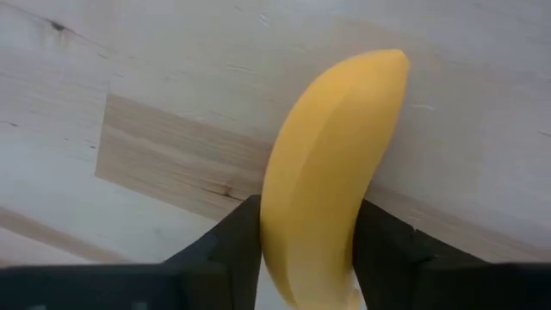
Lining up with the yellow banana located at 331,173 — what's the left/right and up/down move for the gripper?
About 0.6 cm right and 2.3 cm up.
